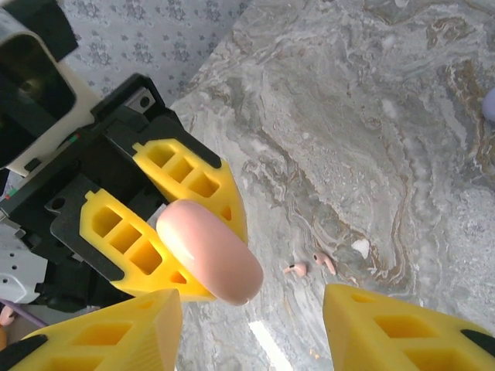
Would a gripper starting at the right edge of the image have less or more risk of hitting the white fleck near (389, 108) than one at the left edge?
[A] more
[B] less
=> [A] more
Hit the white fleck sideways toward the nearest side edge of the frame. Which way is that, left or right?
[A] right
[B] left
=> [A] right
